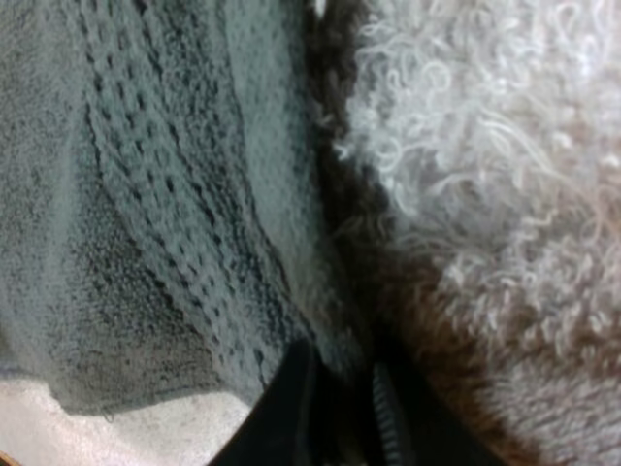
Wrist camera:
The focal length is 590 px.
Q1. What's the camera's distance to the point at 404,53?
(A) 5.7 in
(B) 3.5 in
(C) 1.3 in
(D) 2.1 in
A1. (B) 3.5 in

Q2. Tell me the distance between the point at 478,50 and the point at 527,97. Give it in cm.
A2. 0.9 cm

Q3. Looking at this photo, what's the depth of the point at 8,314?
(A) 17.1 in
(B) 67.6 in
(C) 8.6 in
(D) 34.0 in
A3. (C) 8.6 in

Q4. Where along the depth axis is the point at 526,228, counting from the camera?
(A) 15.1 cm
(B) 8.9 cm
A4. (B) 8.9 cm

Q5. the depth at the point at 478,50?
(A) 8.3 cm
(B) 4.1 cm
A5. (A) 8.3 cm

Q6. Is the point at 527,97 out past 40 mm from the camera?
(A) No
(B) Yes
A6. (B) Yes

